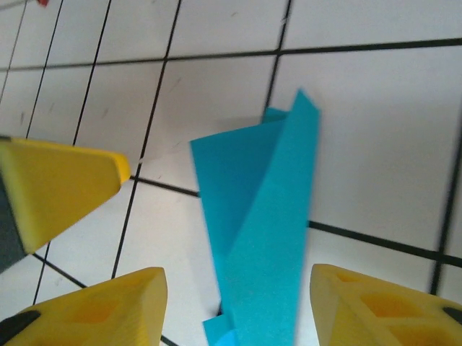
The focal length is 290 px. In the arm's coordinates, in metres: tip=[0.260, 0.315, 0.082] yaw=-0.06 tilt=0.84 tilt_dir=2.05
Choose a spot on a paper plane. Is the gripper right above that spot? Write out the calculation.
Paper plane: pixel (263, 238)
Going straight down, the gripper lands at: (292, 267)
Error right in the image ≈ -0.007 m
Error up in the image ≈ 0.015 m
Image right, in the arm's axes = (cos(yaw), sin(yaw)) = (cos(-0.06), sin(-0.06)) = (0.998, -0.060)
Image up, in the arm's axes = (-sin(yaw), cos(yaw)) = (0.060, 0.998)
Move = error right × image right + error up × image up = -0.007 × (0.998, -0.060) + 0.015 × (0.060, 0.998) = (-0.006, 0.015) m
Goal = tip + move = (0.260, 0.315) + (-0.006, 0.015) = (0.254, 0.330) m
Distance to move = √((-0.006)² + 0.015²) = 0.016 m
Lined up (within 0.02 m)? 0.016 < 0.02, so yes
